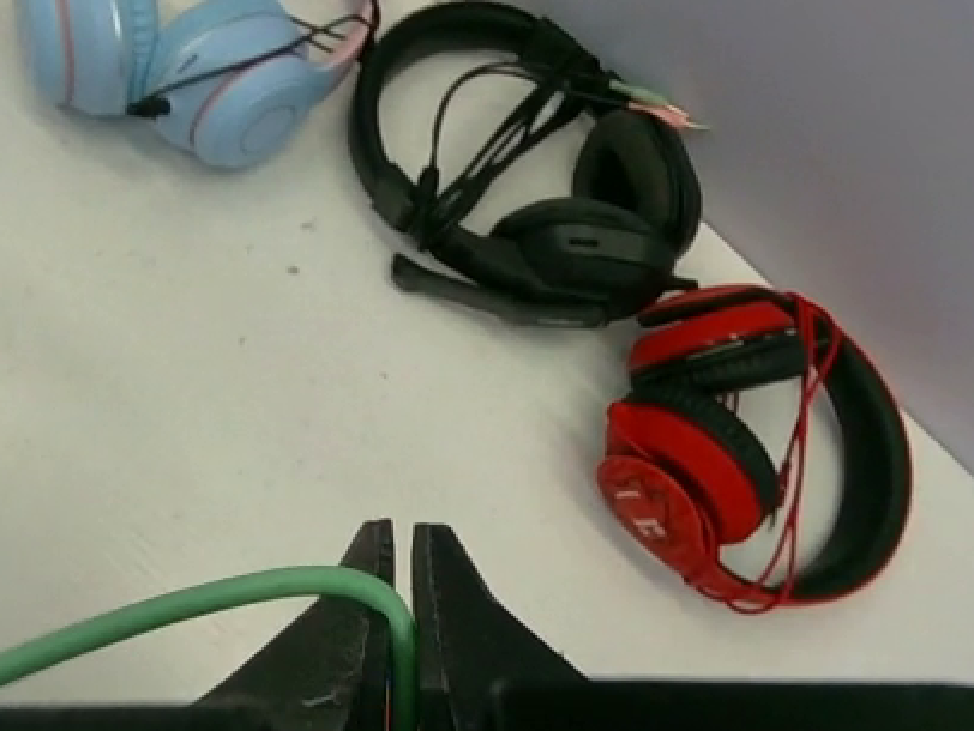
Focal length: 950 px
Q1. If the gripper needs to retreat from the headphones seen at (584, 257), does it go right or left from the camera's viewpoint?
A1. Left

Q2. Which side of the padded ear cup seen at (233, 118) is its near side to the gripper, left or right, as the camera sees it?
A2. Right

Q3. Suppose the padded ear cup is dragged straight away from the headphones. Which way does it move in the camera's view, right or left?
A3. Left

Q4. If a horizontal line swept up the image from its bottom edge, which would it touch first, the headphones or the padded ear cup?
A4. The headphones

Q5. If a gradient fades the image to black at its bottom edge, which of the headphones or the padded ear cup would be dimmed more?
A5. The headphones

